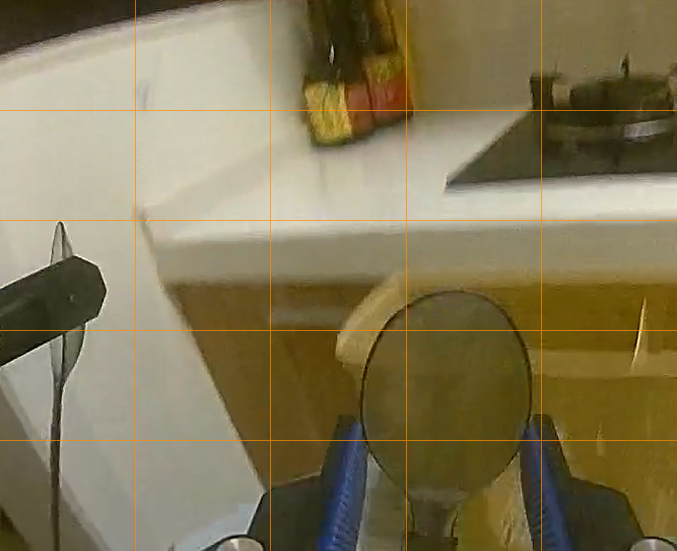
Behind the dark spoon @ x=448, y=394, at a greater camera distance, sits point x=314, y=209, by 0.548 meters.
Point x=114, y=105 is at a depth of 0.692 meters.
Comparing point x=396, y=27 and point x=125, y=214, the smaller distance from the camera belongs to point x=125, y=214.
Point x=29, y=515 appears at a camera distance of 0.768 meters.
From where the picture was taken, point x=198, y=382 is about 0.802 meters away.
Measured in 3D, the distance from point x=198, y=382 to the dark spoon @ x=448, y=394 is 0.722 meters.
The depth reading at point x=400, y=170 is 0.733 meters.
